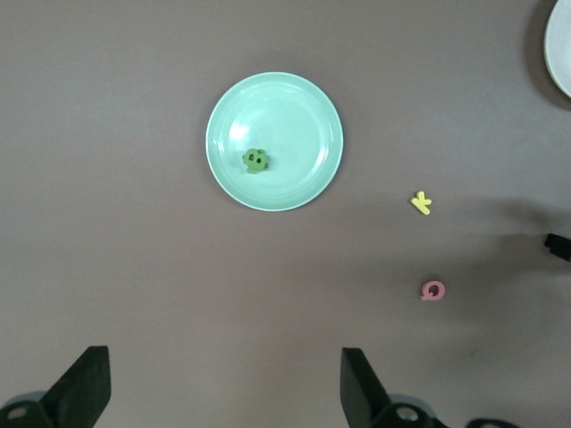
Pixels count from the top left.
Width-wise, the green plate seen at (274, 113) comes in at 19.8 centimetres.
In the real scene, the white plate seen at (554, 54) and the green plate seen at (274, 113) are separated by 39.7 centimetres, point to point.
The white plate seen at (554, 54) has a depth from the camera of 54.4 centimetres.
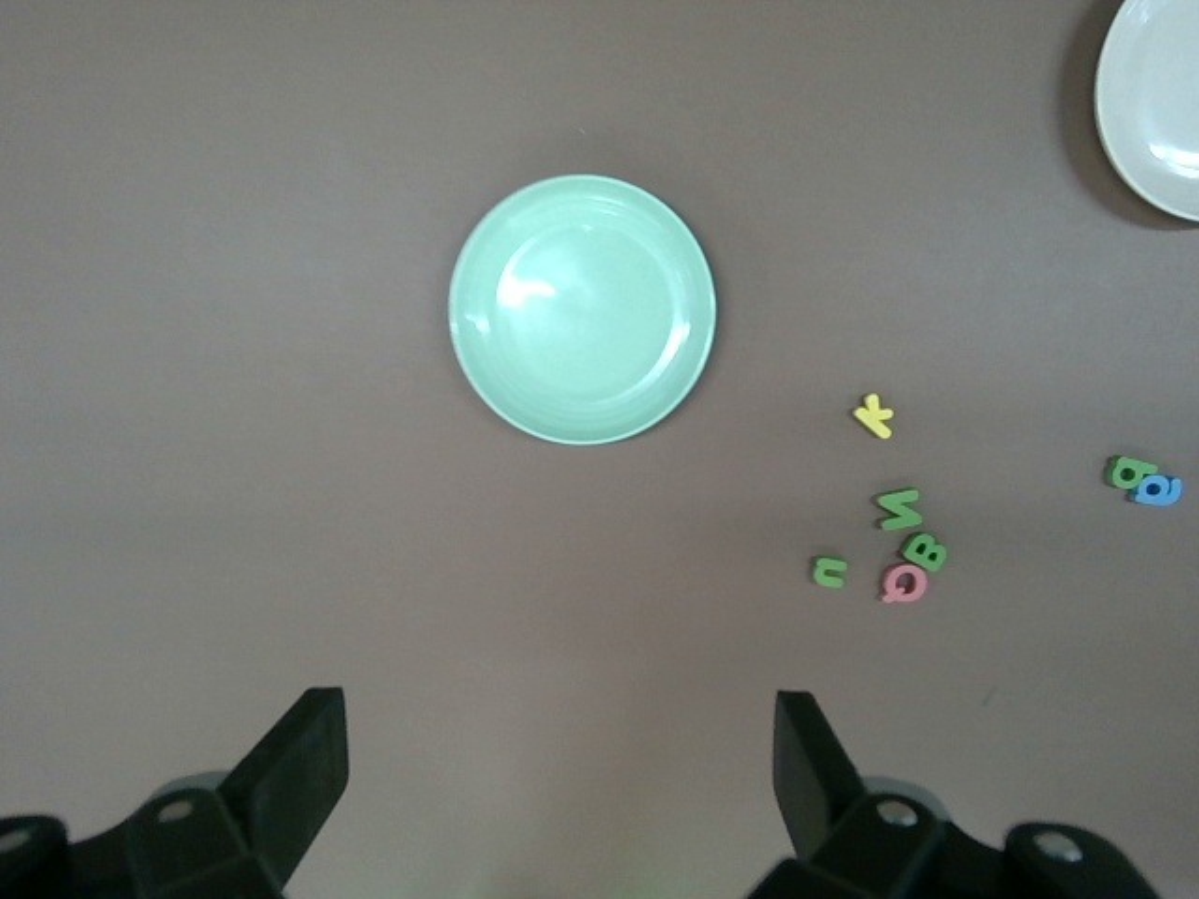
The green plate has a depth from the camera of 56.3 centimetres.
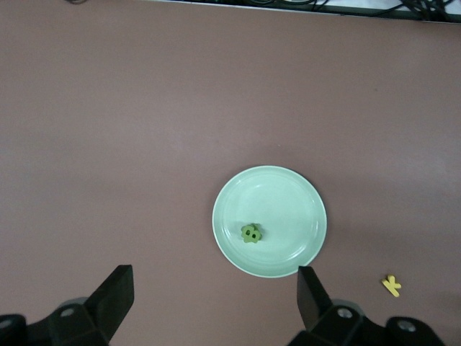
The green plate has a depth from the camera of 50.8 centimetres.
